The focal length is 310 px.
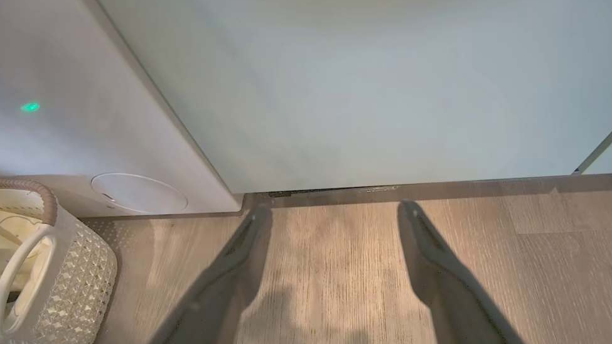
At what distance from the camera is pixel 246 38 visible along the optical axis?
192mm

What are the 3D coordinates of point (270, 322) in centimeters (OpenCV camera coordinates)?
(-4.2, 17.9, 36.3)

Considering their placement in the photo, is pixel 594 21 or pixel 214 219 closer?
pixel 594 21

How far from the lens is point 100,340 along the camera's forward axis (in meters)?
0.372

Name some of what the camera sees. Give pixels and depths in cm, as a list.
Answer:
- flat pale green cabinet doors (374, 61): 20.4 cm
- big white front-loading washing machine (29, 73): 21.8 cm

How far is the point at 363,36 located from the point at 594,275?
1.441 feet

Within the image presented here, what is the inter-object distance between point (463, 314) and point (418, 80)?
0.190 metres

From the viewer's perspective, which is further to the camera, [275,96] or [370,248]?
[370,248]

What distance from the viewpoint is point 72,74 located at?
21.9 cm

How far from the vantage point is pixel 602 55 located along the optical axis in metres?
0.192

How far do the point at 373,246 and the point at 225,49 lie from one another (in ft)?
1.006

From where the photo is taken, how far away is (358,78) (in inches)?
8.55

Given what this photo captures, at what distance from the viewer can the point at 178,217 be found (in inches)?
17.73

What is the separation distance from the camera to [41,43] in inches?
7.78

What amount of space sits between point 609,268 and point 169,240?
597mm

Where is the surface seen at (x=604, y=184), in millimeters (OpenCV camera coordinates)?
(455, 20, 410)

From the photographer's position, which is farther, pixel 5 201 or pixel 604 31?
pixel 5 201

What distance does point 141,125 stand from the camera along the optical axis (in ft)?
0.870
